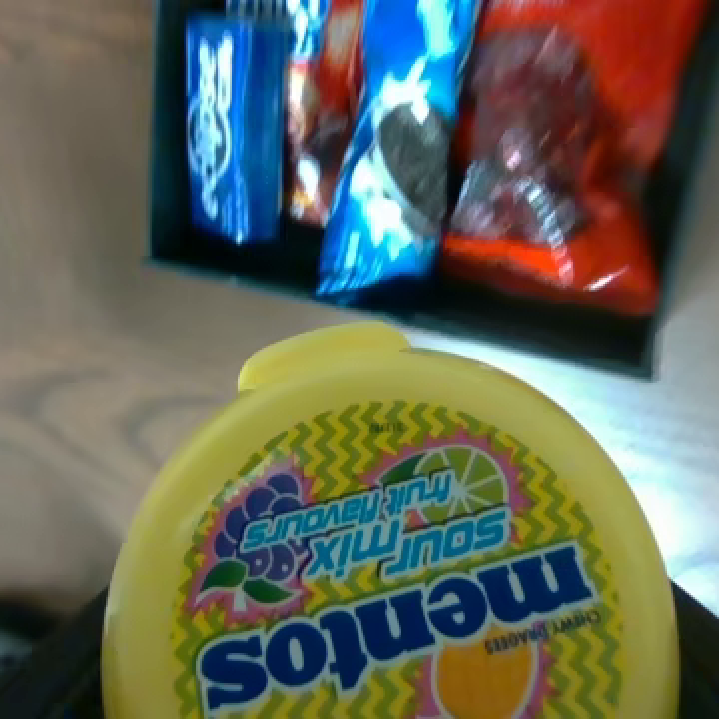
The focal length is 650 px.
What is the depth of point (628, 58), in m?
0.21
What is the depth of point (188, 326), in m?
0.36
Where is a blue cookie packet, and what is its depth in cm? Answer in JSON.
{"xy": [238, 46], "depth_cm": 22.2}
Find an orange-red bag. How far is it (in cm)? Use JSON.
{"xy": [576, 58], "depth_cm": 21.2}
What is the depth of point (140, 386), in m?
0.39
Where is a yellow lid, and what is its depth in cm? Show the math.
Pixel: (390, 562)
Edges: (134, 521), (644, 521)
Size in the image = 644 − 134 = 510 px
True size ≈ 5.6 cm
Depth = focal length × true size ÷ size in the image = 650 × 5.6 ÷ 510 = 7.1 cm
